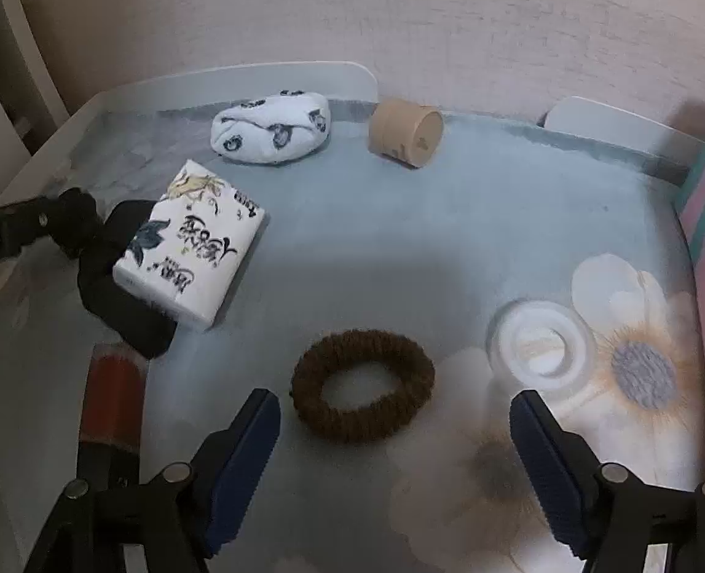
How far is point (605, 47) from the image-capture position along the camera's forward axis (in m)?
0.140

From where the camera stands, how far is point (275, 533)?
0.352 feet

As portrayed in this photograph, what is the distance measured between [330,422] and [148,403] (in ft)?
0.272

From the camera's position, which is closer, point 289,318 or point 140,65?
point 289,318

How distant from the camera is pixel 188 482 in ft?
0.223

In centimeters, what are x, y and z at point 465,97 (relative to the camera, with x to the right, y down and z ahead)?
(6.7, -11.7, 20.4)

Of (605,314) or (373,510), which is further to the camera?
(605,314)

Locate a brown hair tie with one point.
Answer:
[363, 386]

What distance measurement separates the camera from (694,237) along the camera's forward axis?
14.0 centimetres

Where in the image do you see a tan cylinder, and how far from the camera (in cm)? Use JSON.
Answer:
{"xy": [406, 132], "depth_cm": 18.2}

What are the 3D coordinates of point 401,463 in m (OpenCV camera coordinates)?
(0.015, 0.060, 0.117)

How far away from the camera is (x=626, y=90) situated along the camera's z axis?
6.04 inches

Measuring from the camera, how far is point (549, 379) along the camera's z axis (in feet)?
0.413

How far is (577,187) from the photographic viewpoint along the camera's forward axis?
0.181 meters

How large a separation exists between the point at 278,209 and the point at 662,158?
245 mm

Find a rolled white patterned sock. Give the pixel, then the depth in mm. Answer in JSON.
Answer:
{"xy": [270, 126], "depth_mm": 193}

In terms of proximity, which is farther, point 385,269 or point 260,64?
point 260,64

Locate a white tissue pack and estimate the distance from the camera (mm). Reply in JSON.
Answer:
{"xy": [191, 243], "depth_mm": 147}

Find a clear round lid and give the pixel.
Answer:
[543, 347]

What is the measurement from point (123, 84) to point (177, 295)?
0.260 metres

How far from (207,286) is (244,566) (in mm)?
109

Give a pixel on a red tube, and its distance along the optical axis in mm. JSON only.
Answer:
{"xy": [107, 401], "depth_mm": 122}

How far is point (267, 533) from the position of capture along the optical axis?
0.353ft
